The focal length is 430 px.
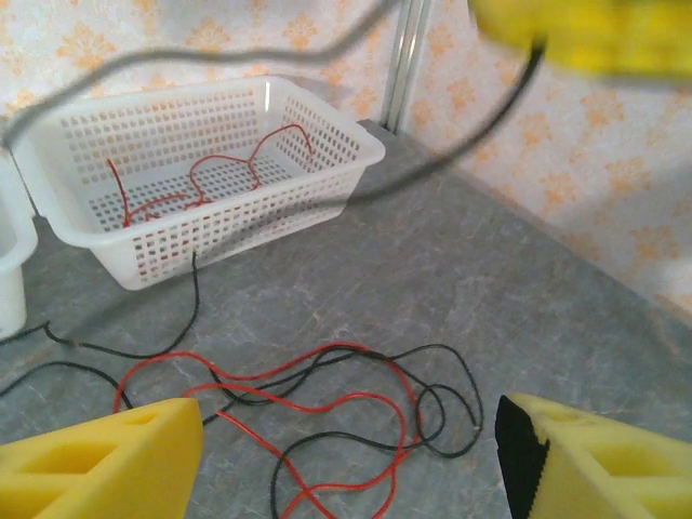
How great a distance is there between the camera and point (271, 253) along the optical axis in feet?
1.63

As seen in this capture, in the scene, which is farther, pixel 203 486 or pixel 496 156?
pixel 496 156

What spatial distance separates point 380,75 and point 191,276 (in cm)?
51.9

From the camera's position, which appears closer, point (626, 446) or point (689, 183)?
point (626, 446)

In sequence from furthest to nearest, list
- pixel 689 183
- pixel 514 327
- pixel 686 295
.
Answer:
pixel 686 295
pixel 689 183
pixel 514 327

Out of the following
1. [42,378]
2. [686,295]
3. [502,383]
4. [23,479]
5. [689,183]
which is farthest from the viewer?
[686,295]

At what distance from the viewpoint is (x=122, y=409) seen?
341mm

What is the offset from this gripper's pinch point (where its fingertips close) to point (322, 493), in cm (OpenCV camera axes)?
(-1.5, 13.8, 22.0)

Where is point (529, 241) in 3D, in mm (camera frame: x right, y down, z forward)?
(256, -26, 576)

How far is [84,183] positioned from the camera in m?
0.52

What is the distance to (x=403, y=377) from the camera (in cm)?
39.4

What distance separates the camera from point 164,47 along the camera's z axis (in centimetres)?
52.0

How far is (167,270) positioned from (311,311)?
0.15m

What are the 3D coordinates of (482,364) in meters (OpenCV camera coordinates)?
(0.140, 0.103, 0.417)

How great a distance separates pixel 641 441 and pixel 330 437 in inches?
12.01

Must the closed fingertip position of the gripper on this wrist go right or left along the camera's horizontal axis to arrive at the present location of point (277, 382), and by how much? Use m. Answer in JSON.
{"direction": "left", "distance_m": 0.056}

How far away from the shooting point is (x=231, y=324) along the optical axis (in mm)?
416

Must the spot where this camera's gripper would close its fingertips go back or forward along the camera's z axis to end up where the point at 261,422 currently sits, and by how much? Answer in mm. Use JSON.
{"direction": "forward", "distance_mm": 254}

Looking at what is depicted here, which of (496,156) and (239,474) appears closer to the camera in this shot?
(239,474)

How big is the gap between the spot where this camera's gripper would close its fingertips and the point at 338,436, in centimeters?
27.6

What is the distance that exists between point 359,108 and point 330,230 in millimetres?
344

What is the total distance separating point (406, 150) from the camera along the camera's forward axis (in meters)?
0.72

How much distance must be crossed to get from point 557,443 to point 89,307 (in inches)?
17.36

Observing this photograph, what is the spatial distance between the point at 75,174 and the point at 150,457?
1.778ft

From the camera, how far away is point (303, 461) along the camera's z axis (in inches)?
12.95

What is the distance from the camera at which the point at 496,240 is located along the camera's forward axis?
56.9cm

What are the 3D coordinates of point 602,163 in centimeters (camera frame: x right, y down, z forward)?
(35.1, -12.9, 56.5)
